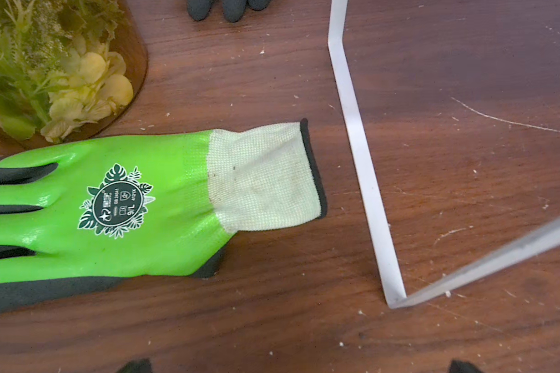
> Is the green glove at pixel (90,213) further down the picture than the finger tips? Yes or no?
No
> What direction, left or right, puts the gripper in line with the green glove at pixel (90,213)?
Left
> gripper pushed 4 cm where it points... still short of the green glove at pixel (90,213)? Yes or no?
Yes
